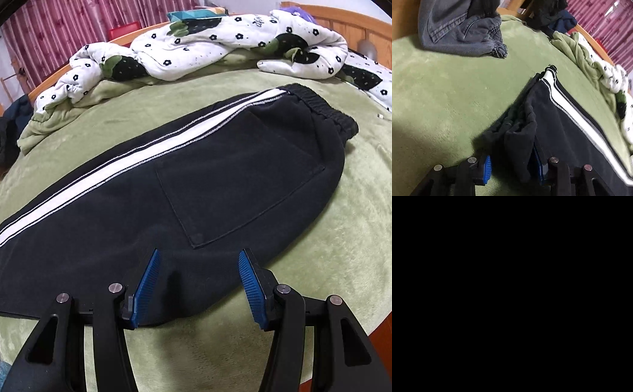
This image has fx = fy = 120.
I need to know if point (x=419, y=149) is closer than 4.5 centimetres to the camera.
No

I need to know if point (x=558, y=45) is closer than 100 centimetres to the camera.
Yes

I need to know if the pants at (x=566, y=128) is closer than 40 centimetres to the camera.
Yes

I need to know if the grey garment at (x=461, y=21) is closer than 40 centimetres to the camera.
Yes

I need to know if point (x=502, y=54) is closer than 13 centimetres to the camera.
No

